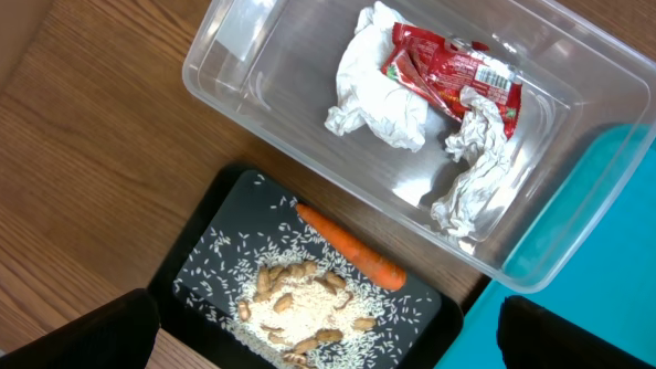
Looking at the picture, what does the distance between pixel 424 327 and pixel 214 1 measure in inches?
13.95

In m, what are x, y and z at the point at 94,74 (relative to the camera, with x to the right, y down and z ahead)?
(-0.248, -0.117, 0.378)

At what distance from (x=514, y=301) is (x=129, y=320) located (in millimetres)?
93

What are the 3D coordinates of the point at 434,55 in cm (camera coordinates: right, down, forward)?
(9.2, -11.1, 30.8)

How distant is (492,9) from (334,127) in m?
0.163

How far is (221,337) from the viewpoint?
1.264 ft

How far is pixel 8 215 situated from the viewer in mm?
396

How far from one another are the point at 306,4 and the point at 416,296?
31.5 cm

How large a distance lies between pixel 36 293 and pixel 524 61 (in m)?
0.568

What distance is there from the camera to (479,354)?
37.0 centimetres

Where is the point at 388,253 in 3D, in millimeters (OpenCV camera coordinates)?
(62, 71, 372)

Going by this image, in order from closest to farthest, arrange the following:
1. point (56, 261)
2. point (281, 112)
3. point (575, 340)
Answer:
point (575, 340)
point (281, 112)
point (56, 261)

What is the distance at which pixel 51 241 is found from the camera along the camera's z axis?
1.293 feet

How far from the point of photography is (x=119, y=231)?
388mm

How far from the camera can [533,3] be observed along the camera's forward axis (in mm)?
253

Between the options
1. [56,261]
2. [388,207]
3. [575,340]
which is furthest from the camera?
[56,261]

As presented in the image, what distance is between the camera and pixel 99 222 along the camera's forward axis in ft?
1.275

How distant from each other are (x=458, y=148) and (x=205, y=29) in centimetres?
23.2

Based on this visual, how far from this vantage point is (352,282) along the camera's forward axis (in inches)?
14.58

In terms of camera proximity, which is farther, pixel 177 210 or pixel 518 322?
pixel 177 210

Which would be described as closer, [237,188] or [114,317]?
[114,317]

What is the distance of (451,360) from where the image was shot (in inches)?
14.65

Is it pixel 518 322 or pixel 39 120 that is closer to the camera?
pixel 518 322
